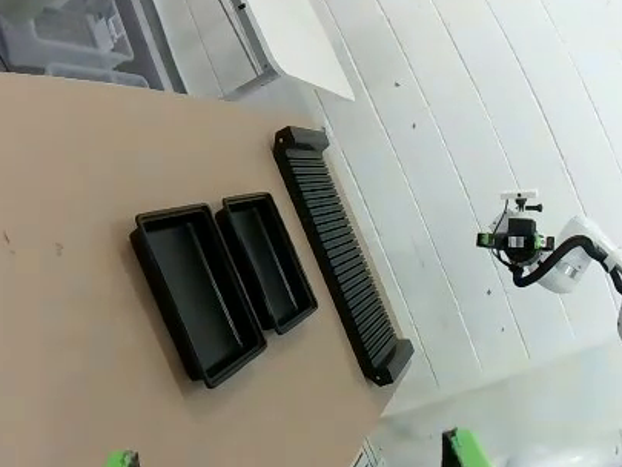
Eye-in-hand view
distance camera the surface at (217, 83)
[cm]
Roughly 248 centimeters from the viewpoint.
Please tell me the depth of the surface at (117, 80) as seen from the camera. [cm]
About 207 centimeters.
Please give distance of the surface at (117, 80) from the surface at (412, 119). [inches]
That's roughly 46 inches.
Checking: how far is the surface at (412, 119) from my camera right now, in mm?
Its depth is about 2142 millimeters.
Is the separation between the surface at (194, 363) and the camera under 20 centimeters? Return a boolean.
false
